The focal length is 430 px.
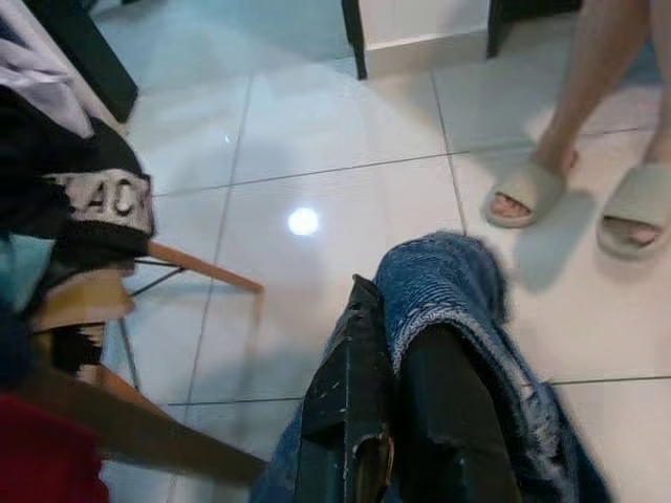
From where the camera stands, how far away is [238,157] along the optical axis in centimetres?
107.6

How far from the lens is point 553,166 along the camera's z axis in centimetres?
85.2

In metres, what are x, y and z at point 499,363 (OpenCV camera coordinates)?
(0.027, 0.019, 0.072)

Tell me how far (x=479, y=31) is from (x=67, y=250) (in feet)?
3.598

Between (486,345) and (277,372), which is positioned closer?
(486,345)

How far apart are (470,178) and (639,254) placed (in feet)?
1.156

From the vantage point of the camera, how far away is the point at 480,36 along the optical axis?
110.1 cm

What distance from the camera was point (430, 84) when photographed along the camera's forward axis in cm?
112.8

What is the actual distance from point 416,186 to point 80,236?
716 millimetres

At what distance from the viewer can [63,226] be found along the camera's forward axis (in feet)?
1.122

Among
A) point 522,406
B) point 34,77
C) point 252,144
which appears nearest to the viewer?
point 522,406

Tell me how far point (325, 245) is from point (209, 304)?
268mm

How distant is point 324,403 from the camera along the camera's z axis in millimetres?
65

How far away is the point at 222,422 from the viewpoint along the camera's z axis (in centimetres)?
78.3

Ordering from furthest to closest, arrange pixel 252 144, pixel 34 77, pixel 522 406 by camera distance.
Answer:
pixel 252 144
pixel 34 77
pixel 522 406

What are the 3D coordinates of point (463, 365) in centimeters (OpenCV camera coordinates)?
(1.9, 1.8, 6.6)

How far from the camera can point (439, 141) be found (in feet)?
3.294

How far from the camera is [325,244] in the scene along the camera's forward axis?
891 millimetres

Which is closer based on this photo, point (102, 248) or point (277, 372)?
point (102, 248)

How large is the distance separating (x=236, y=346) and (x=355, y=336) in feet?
2.601

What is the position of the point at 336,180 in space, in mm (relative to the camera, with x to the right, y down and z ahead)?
(-5, -159, 976)

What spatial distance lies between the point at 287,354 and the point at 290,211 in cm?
32.1

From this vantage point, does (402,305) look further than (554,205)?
No
